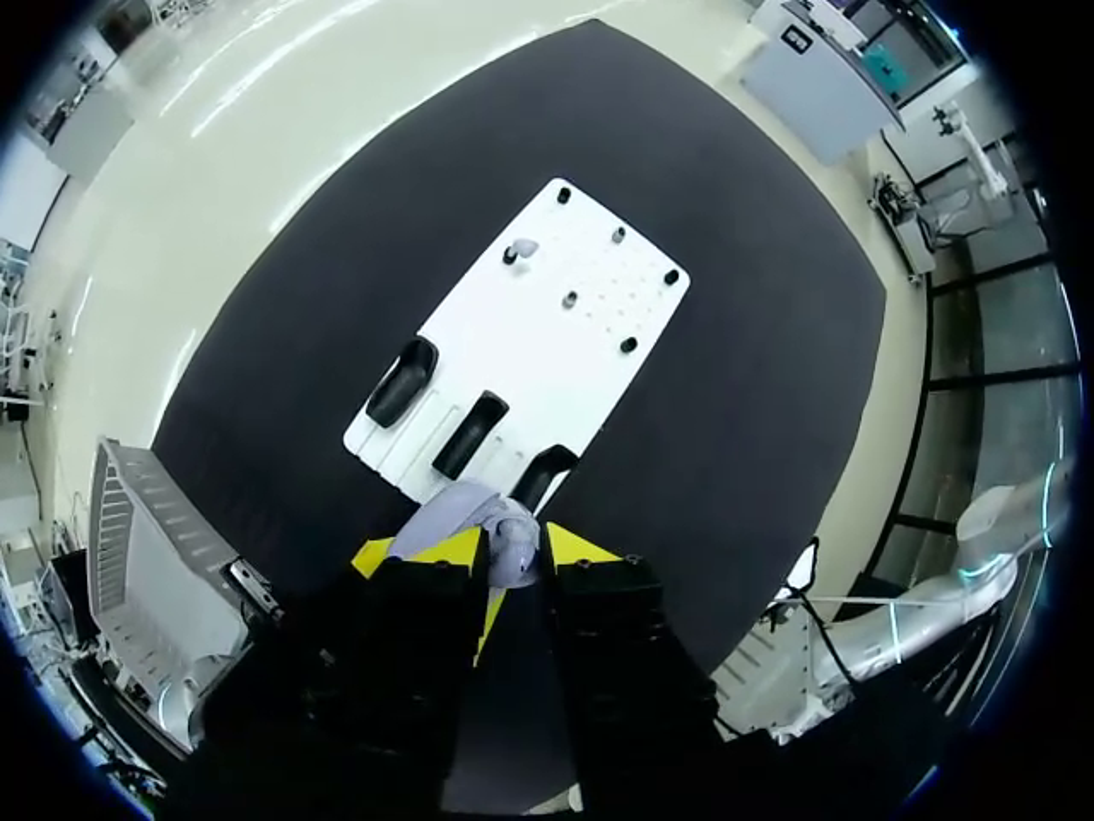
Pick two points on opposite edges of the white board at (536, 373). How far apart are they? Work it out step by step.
Real size: about 15.7 cm
Endpoints: (443, 303), (603, 424)
Apparent size = sqrt((603 - 443)^2 + (424 - 303)^2) = 201 px
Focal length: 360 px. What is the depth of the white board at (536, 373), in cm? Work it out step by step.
Depth = focal length * real size / apparent size = 360 * 15.7 / 201 = 28.1 cm
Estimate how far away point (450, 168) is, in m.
0.285
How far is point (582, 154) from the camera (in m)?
0.302
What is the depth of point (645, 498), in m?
0.289
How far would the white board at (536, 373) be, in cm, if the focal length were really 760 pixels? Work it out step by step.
Depth = focal length * real size / apparent size = 760 * 15.7 / 201 = 59.4 cm
